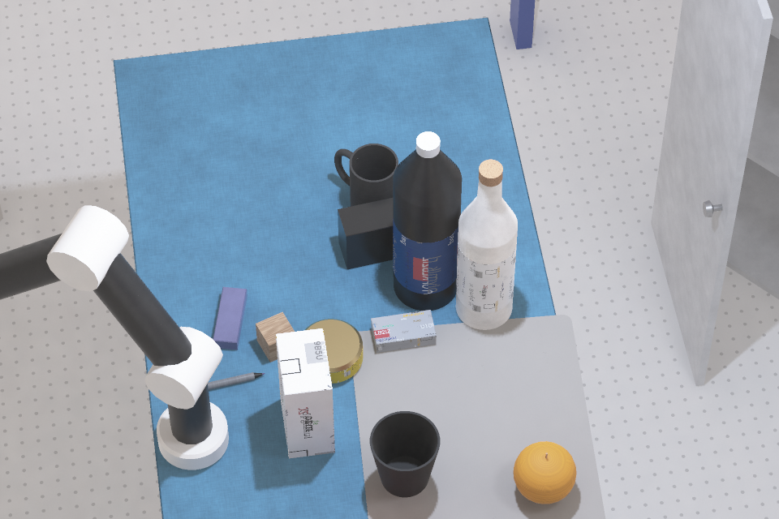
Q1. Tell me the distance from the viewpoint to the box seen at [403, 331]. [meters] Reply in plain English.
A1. The estimated depth of the box seen at [403, 331] from the camera is 3.20 m.

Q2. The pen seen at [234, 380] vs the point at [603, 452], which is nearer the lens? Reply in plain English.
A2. Between the point at [603, 452] and the pen seen at [234, 380], the nearer to the camera turns out to be the pen seen at [234, 380].

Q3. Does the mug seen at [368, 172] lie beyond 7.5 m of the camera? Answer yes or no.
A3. no

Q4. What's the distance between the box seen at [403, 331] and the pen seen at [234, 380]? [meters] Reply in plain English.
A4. The 3D distance between the box seen at [403, 331] and the pen seen at [234, 380] comes to 0.23 m.

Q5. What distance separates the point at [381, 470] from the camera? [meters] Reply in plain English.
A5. The camera is separated from the point at [381, 470] by 3.03 m.

